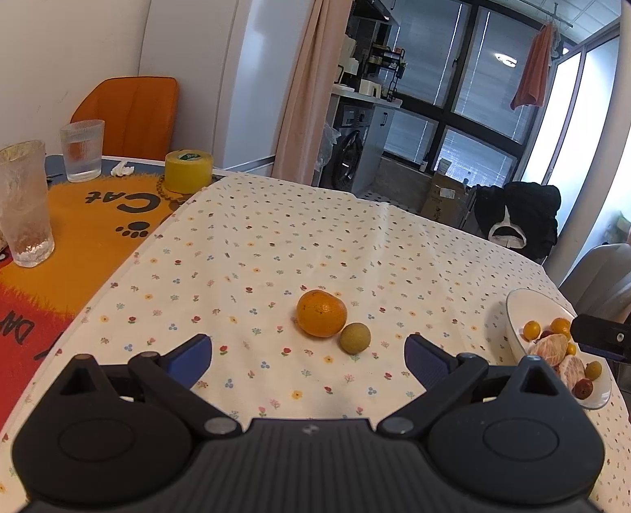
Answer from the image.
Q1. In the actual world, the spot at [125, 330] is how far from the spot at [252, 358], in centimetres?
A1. 10.9 centimetres.

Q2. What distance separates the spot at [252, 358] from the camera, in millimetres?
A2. 220 millimetres.

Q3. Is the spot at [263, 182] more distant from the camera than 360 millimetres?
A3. Yes.

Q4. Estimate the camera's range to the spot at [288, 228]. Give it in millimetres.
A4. 406 millimetres.

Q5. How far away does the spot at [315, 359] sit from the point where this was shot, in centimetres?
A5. 23.9 centimetres.

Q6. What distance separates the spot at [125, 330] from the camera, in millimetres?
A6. 206 millimetres.

